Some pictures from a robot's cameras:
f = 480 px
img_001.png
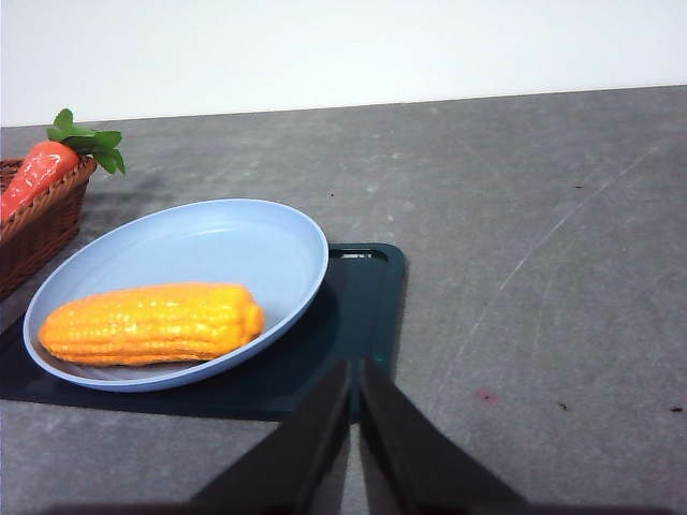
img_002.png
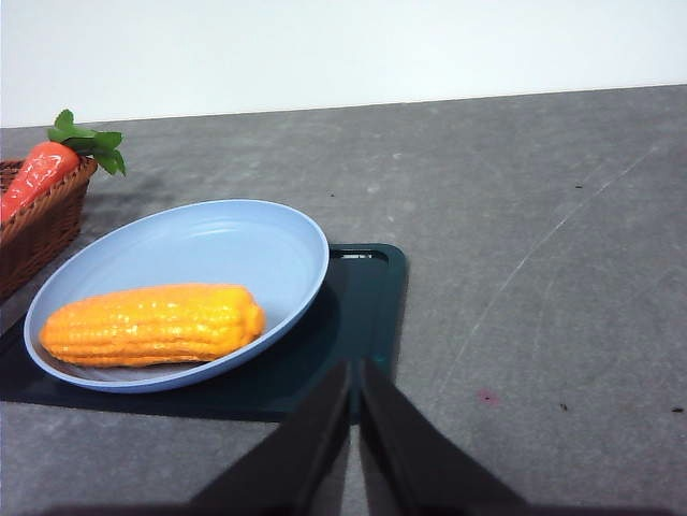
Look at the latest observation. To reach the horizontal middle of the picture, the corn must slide right.
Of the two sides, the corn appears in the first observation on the left.
